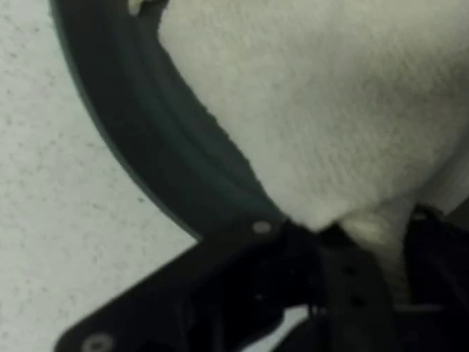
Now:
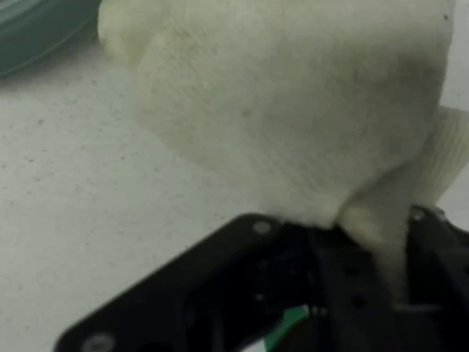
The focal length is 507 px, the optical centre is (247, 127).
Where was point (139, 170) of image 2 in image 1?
out of view
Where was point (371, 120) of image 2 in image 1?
moved
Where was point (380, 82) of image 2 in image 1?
moved
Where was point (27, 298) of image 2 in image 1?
out of view
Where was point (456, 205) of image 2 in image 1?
out of view
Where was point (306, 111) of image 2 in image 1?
moved
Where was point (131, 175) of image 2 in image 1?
out of view
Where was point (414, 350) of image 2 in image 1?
on the gripper
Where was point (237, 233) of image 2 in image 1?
on the gripper
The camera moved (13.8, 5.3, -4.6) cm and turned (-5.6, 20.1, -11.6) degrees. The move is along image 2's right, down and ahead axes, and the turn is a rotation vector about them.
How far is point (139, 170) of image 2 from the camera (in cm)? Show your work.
Match in image 1: out of view, so can't triangulate
Estimated depth ≈ 33.4 cm
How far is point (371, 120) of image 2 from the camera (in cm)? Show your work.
Match in image 1: it moved, so can't triangulate
Estimated depth ≈ 12.2 cm
